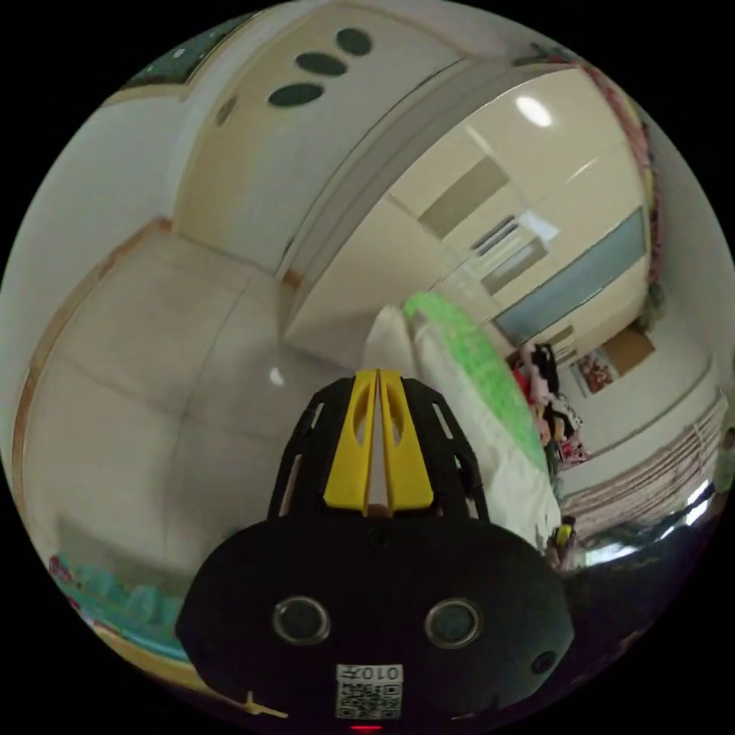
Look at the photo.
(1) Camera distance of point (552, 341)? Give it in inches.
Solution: 61.7 inches
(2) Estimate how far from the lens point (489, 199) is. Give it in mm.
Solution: 728 millimeters
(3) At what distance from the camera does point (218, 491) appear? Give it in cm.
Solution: 91.5 centimeters
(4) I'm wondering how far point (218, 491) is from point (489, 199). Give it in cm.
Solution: 206.5 centimeters
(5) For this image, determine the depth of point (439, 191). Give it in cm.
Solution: 74.0 centimeters
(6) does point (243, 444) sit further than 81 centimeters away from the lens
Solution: Yes
